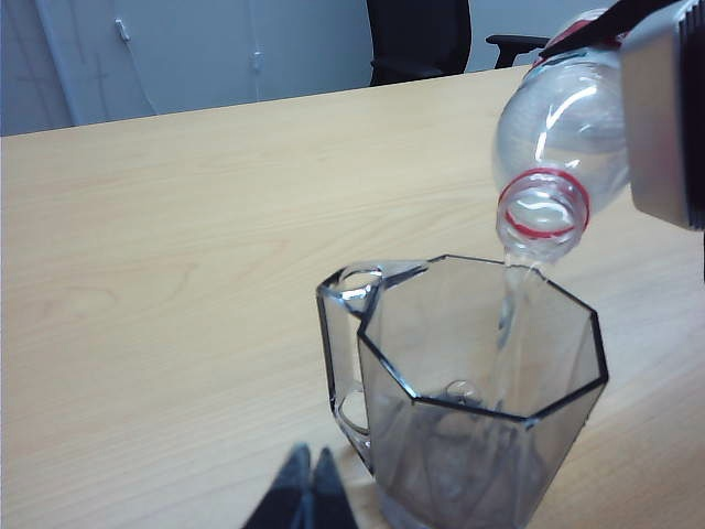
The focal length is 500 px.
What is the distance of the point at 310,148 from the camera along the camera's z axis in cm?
56.8

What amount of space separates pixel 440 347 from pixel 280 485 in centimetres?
9.8

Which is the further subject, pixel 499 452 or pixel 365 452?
pixel 365 452

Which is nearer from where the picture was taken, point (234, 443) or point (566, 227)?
point (566, 227)

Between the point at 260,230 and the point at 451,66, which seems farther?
the point at 451,66

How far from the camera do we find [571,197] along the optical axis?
0.602ft

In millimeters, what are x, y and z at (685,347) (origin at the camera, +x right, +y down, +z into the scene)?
(196, 50, 304)

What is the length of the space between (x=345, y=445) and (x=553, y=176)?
15.8 centimetres

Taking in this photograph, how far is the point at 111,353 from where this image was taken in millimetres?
302

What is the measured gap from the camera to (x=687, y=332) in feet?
1.035

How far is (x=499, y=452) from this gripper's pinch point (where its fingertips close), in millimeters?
75

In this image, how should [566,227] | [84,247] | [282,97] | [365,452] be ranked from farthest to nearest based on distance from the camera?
[282,97], [84,247], [365,452], [566,227]

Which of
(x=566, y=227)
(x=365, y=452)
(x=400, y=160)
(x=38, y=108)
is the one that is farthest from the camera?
(x=38, y=108)

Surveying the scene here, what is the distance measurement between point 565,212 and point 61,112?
6.111 feet

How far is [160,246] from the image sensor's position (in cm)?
40.0

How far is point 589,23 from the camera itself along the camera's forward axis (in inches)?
9.08

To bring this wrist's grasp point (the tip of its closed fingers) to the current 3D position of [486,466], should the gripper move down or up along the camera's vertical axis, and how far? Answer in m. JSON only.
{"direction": "down", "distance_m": 0.024}

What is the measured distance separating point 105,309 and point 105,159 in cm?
27.4

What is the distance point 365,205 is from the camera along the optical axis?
1.495ft

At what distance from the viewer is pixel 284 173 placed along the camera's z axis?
511 mm

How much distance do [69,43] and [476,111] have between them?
1458 millimetres

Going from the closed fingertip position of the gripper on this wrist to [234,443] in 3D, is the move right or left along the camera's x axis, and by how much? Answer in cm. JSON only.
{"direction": "left", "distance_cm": 5.4}

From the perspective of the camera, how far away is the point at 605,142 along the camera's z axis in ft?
0.646

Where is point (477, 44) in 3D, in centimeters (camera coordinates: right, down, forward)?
(48.1, -92.0, 208.9)

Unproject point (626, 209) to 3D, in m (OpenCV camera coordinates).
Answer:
(0.235, -0.050, 0.447)

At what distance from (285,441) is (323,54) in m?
1.879

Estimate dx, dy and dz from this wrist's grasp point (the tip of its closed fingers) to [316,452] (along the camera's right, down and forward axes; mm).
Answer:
(-13, 53, 151)
